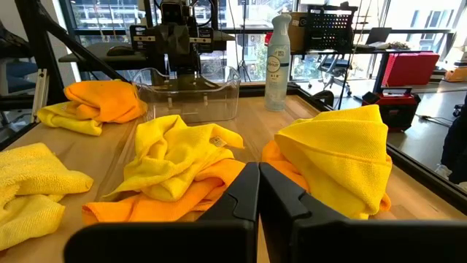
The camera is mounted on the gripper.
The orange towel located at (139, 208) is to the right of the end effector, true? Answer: no
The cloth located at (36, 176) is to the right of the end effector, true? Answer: no
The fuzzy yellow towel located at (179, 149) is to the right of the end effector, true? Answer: no
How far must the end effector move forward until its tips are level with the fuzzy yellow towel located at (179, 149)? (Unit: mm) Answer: Roughly 230 mm ahead of the tips.
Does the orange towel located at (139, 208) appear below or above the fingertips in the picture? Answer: The orange towel located at (139, 208) appears below the fingertips in the picture.
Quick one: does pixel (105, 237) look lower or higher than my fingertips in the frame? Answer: In the frame, pixel (105, 237) appears lower than the fingertips.
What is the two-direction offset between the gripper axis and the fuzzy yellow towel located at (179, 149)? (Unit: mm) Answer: You'd move 100 mm to the left and 95 mm down.
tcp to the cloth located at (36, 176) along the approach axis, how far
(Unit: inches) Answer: Roughly 6.8 in.
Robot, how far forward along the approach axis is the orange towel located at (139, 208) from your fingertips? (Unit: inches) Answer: The orange towel located at (139, 208): 6.1 in.
